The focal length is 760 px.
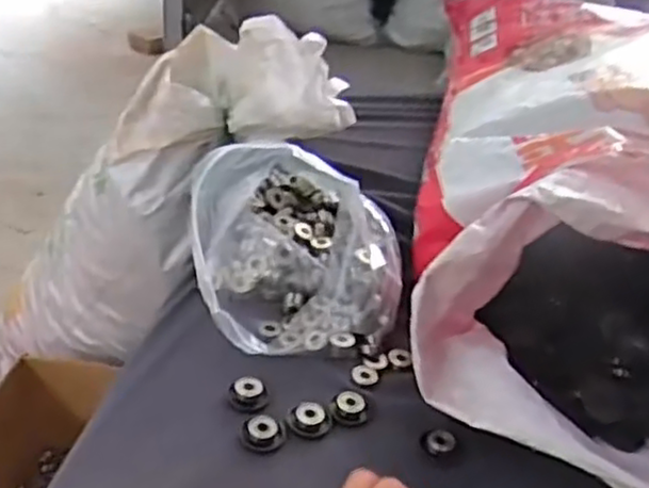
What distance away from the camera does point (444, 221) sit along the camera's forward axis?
2.308ft

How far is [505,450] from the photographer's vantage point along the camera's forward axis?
55.5 cm

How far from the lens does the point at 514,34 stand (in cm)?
104.1

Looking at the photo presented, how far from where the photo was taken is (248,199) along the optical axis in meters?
0.715

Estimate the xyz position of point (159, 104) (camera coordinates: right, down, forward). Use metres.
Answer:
(-0.192, -0.161, 0.877)

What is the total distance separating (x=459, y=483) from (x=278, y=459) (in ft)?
0.443

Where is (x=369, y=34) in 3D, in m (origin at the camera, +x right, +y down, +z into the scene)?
(0.163, -0.765, 2.765)

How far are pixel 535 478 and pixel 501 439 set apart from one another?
0.035 metres

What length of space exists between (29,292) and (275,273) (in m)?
0.591

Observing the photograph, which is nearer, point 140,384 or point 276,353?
point 140,384

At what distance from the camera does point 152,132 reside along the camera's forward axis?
0.862 metres

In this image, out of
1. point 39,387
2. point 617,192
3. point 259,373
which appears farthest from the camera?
point 39,387

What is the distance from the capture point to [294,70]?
2.753ft

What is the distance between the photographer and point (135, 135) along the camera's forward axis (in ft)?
2.837

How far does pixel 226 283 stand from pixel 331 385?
0.487 ft

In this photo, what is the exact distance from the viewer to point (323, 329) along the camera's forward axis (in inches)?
26.16

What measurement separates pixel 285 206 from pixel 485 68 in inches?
15.55

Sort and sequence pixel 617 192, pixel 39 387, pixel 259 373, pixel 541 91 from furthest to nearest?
pixel 39 387 → pixel 541 91 → pixel 259 373 → pixel 617 192

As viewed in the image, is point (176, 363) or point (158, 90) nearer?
point (176, 363)

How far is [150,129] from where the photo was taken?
864 millimetres

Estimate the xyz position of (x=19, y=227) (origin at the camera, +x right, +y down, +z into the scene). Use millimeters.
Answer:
(-638, -35, 1579)

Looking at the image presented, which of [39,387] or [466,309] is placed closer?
[466,309]

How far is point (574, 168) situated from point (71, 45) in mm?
2237
